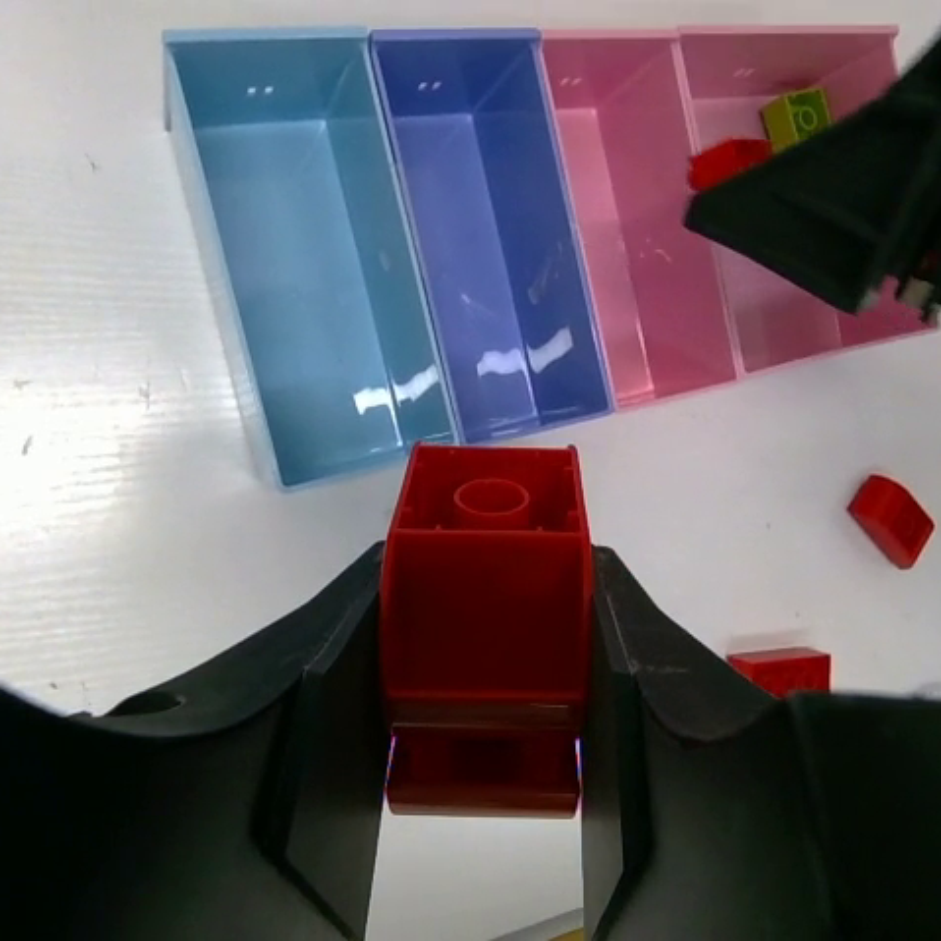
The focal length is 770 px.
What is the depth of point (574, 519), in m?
0.13
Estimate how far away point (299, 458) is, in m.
0.35
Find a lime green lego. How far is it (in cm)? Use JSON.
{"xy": [794, 116], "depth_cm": 44.8}
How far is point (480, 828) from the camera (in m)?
0.40
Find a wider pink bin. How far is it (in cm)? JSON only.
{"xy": [737, 67], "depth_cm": 41.0}
